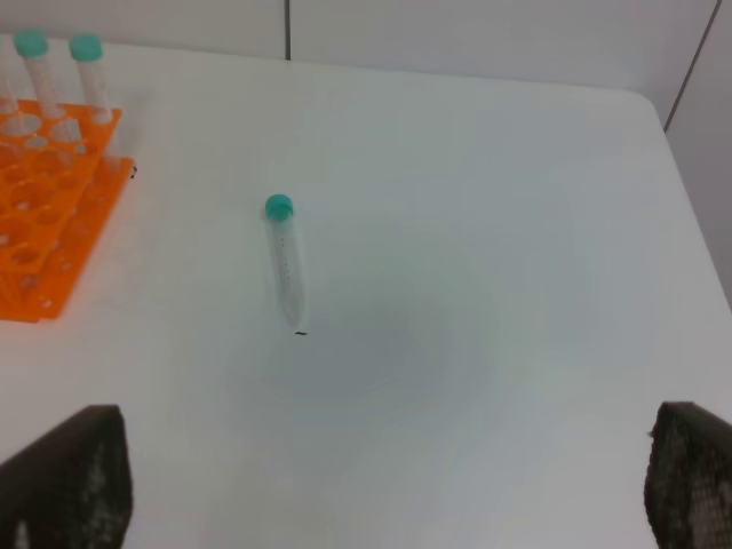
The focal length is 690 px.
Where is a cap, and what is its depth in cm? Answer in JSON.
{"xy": [85, 46], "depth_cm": 48.2}
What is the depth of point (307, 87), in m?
0.68
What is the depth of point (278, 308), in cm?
48.3
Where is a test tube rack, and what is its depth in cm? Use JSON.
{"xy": [60, 185], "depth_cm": 48.0}
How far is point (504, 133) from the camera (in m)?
0.65
